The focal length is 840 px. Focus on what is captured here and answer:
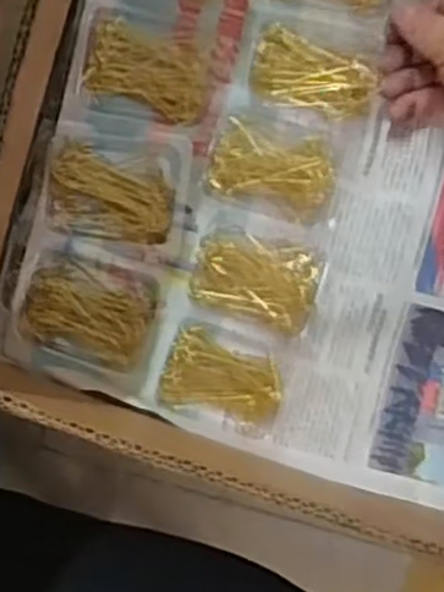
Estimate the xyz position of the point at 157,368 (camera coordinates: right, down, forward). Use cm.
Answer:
(-4.0, 4.5, 51.4)

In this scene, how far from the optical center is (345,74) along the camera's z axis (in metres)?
0.528

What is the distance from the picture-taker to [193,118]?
20.61 inches

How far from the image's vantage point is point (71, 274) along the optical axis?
20.02 inches

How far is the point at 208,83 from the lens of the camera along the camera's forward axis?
526 millimetres

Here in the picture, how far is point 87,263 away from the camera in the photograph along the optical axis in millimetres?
514

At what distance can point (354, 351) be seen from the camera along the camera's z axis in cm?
54.6

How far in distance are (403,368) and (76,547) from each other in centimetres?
23.4

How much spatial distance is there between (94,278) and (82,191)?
0.052 m

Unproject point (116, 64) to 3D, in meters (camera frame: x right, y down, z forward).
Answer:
(-0.063, -0.135, 0.507)

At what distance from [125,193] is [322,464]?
8.21 inches

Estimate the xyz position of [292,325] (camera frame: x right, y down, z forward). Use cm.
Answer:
(4.1, 1.9, 51.7)

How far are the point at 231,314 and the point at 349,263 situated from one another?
0.265ft

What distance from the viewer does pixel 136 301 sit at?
0.509m

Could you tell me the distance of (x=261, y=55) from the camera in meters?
0.529

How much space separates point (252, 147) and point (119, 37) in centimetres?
10.1

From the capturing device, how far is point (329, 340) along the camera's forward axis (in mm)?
543
